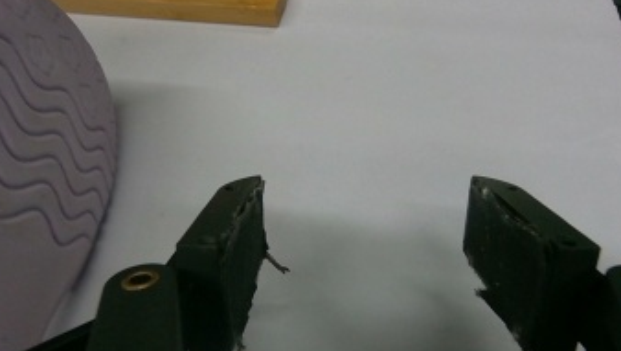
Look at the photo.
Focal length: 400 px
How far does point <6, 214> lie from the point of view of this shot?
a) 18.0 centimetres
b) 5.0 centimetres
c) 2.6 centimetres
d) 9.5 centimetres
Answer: d
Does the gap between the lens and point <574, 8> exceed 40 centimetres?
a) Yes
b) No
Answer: b
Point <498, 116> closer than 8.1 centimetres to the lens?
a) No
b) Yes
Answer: a
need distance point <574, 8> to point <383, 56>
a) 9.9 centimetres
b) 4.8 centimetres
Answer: a
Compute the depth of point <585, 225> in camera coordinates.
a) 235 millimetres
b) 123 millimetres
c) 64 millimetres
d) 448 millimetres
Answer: b
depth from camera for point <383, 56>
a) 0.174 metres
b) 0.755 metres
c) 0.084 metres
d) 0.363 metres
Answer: a
